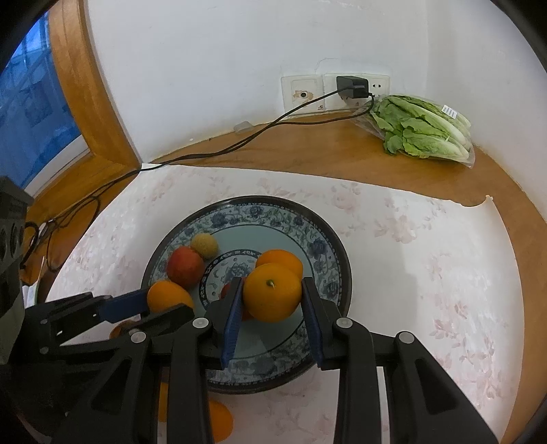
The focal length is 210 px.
Depth estimate for the point at (166,155), please.
A) 38.3 centimetres
B) 64.3 centimetres
A
What's the z-distance of the point at (328,160) from the camera?
A) 19.9 centimetres
B) 28.0 centimetres
B
Who's farther from the camera here, the point at (167,271) or the point at (93,217)?
A) the point at (93,217)
B) the point at (167,271)
A
Depth to the point at (218,324), please.
A) 7.8 centimetres
B) 15.5 centimetres
A
What's the distance to the point at (213,284) from the camera position?
A) 16.8 centimetres
B) 31.6 centimetres
C) 59.5 centimetres
D) 8.9 centimetres
A
